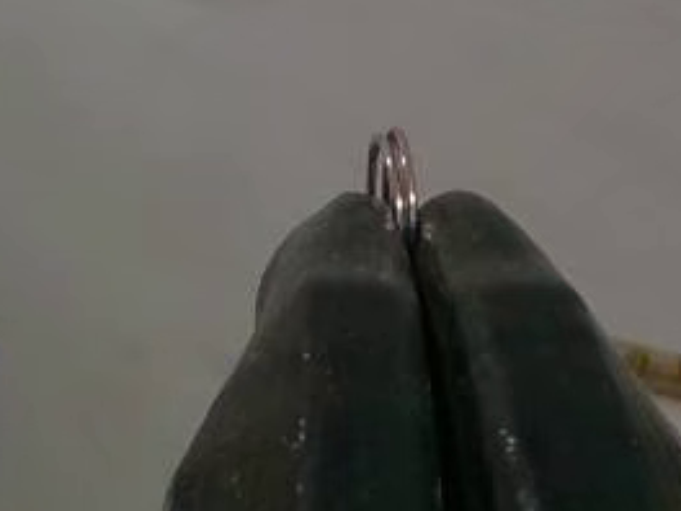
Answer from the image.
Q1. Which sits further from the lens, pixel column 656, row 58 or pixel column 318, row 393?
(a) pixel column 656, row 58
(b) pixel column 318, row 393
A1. (a) pixel column 656, row 58

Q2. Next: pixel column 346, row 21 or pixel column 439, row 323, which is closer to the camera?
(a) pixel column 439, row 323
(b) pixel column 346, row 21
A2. (a) pixel column 439, row 323

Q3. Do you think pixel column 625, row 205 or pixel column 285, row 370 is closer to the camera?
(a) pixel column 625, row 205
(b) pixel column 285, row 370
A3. (b) pixel column 285, row 370

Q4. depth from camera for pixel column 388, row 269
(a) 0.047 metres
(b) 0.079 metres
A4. (b) 0.079 metres

